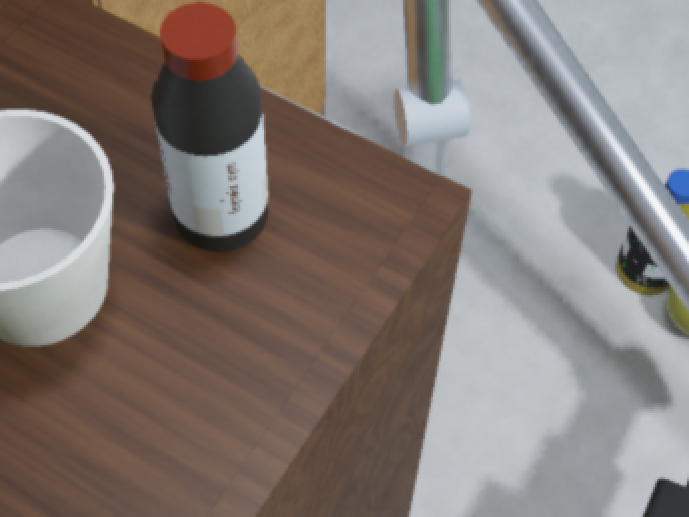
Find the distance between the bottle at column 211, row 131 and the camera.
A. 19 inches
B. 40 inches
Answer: A
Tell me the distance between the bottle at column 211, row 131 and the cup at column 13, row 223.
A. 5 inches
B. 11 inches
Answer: A
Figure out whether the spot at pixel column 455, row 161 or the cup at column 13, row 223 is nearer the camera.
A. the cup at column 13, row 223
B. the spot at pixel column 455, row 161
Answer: A
